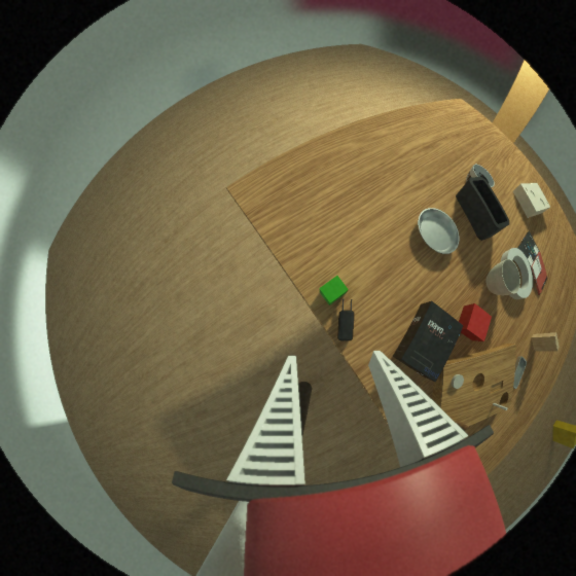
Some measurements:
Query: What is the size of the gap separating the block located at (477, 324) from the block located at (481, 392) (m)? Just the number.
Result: 0.024
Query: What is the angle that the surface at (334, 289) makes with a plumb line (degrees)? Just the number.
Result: 89
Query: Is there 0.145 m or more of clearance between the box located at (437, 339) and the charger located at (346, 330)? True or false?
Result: False
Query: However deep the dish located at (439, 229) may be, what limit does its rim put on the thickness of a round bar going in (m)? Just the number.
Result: 0.090
